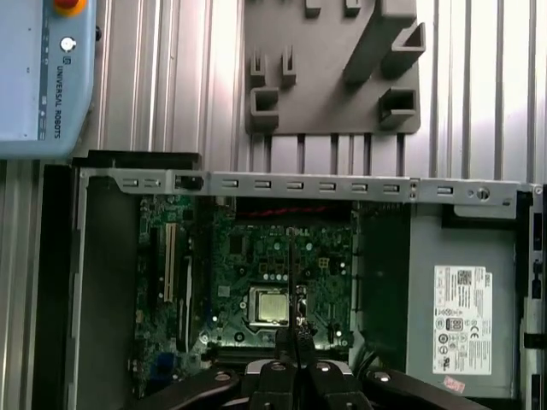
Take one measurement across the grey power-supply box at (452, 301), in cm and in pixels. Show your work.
True size ≈ 7.8 cm
Edge pixels: (407, 300), (515, 304)
Apparent size = √((515 − 407)² + (304 − 300)²) = 108 px
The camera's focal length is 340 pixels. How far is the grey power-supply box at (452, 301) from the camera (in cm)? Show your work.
Depth = focal length × true size / apparent size = 340 × 7.8 / 108 = 24.6 cm
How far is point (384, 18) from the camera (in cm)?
26.3
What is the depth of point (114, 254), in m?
0.311
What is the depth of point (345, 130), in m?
0.399
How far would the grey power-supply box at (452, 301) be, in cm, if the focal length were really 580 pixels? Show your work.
Depth = focal length × true size / apparent size = 580 × 7.8 / 108 = 41.9 cm
